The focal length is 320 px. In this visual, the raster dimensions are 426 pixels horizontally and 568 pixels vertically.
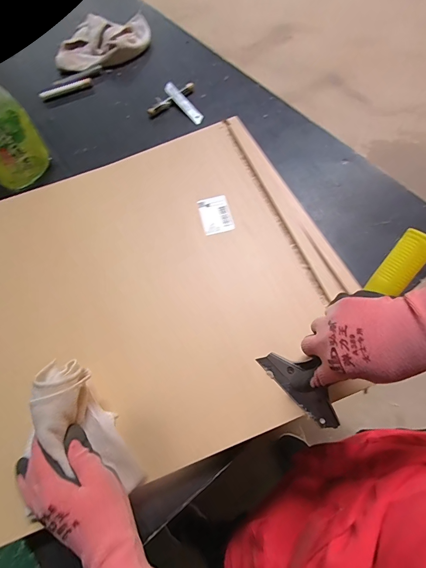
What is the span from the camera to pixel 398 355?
253 millimetres

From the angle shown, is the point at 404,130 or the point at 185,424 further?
the point at 404,130

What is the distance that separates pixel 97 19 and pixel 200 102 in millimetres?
311

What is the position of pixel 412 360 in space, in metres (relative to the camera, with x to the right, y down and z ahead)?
(0.154, 0.059, 0.250)

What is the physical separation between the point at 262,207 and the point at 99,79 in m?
0.468

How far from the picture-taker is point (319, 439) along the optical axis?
106.7cm

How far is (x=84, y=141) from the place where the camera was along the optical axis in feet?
1.932

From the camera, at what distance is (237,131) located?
1.745ft

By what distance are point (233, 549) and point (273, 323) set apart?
0.431 meters

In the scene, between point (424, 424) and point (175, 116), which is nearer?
point (175, 116)

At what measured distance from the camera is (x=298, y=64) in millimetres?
1736

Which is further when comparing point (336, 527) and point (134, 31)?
point (134, 31)

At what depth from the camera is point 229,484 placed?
99.9 centimetres

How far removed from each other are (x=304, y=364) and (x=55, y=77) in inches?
28.82

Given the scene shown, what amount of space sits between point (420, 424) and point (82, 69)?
1.404 metres

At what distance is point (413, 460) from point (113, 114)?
71.4 centimetres

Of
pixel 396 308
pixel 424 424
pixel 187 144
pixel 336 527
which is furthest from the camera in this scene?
pixel 424 424

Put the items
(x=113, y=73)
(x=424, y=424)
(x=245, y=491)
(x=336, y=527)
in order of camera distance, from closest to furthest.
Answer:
(x=336, y=527), (x=113, y=73), (x=245, y=491), (x=424, y=424)

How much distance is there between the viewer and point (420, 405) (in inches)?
44.15

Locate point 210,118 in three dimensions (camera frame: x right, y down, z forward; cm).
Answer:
(-0.4, -30.4, 59.2)

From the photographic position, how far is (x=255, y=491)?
38.72 inches

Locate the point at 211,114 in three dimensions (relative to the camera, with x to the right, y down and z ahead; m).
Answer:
(-0.002, -0.311, 0.594)

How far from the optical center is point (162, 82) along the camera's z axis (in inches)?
25.04
